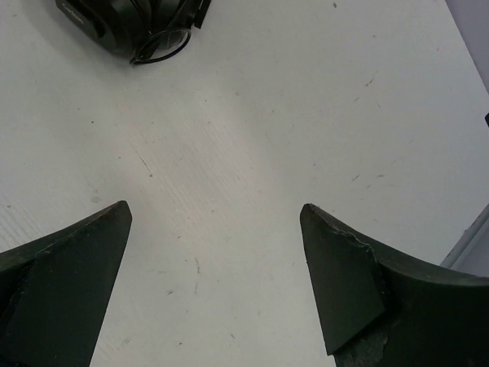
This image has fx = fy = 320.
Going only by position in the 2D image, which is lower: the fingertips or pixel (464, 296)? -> pixel (464, 296)
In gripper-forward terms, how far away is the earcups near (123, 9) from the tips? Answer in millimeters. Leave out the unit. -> 177
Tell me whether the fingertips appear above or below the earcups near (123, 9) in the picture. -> below
